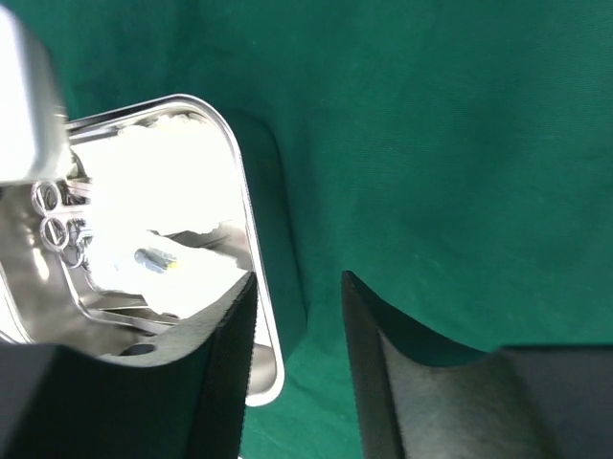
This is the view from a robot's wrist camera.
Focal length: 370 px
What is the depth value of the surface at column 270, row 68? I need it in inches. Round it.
7 in

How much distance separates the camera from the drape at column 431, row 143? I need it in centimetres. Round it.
16 cm

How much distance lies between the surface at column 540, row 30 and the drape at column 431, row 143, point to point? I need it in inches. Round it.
2 in

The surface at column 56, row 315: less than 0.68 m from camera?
yes

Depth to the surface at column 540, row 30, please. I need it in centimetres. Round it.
13 cm

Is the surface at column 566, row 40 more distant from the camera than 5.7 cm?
yes

